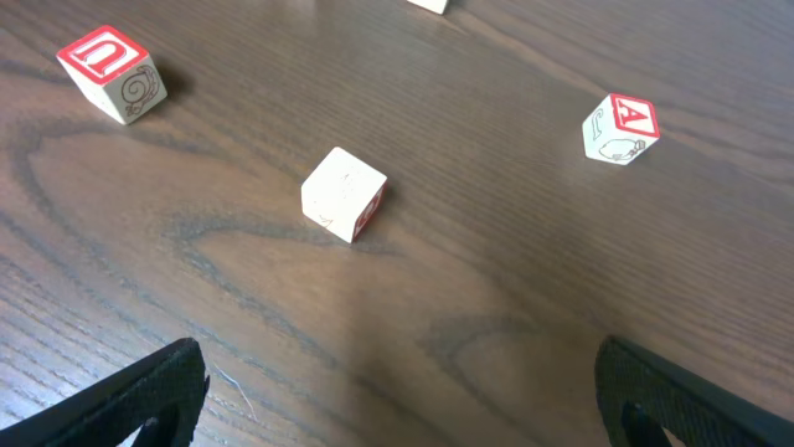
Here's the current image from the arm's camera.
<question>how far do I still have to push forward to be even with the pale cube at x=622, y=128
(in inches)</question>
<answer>6.7</answer>
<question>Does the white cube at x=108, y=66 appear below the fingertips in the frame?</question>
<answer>no</answer>
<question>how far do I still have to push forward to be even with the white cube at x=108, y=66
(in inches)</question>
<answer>5.3</answer>
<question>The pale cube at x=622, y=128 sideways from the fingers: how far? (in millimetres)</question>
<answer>right 136</answer>
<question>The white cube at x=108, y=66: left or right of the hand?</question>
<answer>left</answer>
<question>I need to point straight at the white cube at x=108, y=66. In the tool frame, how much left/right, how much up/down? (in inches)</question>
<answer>left 5.5, up 2.3</answer>
